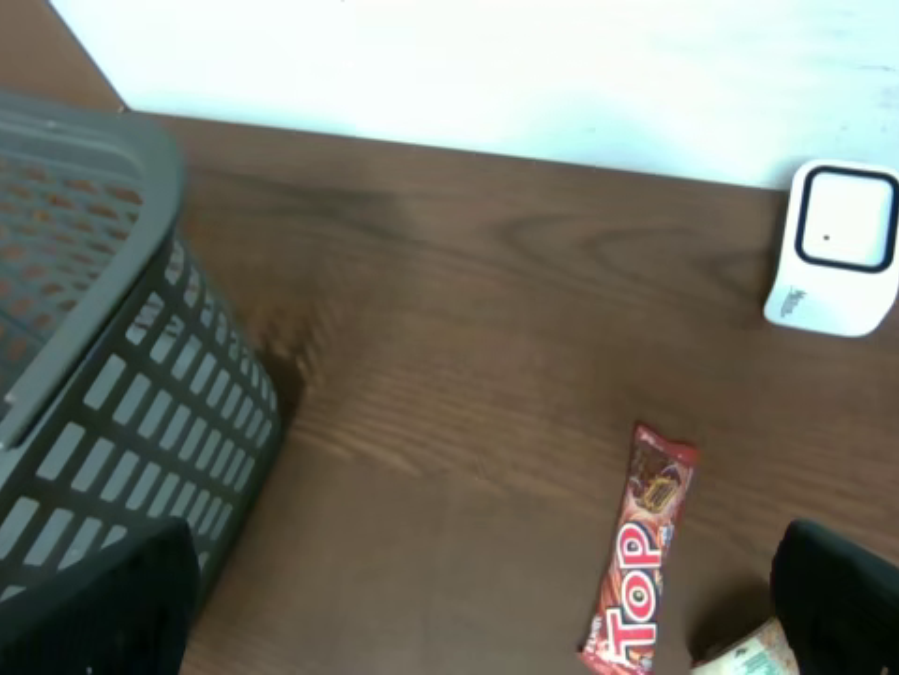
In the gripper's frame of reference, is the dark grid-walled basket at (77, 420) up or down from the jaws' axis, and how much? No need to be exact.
down: 0.09m
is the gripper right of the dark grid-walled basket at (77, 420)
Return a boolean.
true
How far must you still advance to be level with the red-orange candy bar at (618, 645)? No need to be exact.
roughly 0.21m
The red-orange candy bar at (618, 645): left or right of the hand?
right
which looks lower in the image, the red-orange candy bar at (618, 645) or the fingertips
the red-orange candy bar at (618, 645)
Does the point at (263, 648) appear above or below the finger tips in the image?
below
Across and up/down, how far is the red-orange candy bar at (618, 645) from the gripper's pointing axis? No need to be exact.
right: 0.09m, then down: 0.30m
